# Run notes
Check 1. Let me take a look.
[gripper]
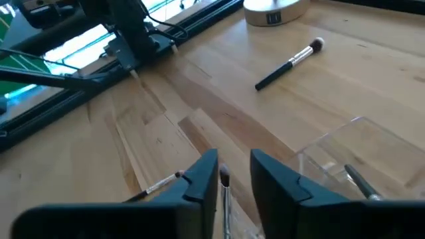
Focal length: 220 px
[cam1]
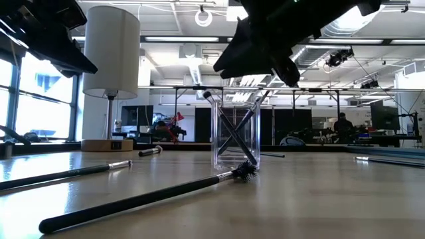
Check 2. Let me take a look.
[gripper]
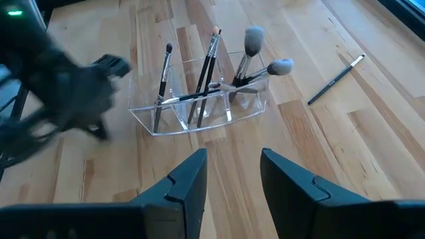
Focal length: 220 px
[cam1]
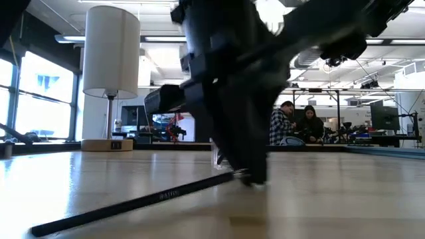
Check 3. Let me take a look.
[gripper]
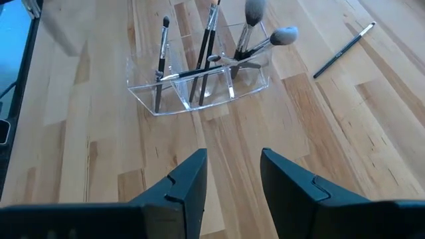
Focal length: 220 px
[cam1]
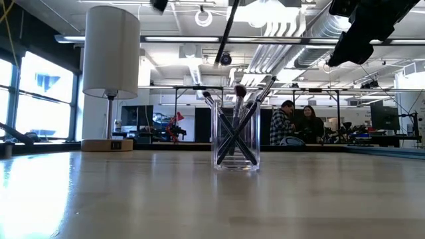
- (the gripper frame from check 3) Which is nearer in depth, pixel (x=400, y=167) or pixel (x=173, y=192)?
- Pixel (x=173, y=192).
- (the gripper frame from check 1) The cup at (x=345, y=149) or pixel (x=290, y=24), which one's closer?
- The cup at (x=345, y=149).
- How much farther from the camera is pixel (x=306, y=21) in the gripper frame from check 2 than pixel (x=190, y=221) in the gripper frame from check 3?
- 13.9 inches.
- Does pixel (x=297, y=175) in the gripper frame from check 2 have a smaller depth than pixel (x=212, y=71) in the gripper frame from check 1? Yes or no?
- Yes.
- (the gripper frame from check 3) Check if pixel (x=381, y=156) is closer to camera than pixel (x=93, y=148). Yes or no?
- Yes.
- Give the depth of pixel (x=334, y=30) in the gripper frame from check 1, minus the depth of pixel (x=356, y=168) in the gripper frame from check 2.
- 4.0 inches.
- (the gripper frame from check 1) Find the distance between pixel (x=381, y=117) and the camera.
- Roughly 9.7 inches.
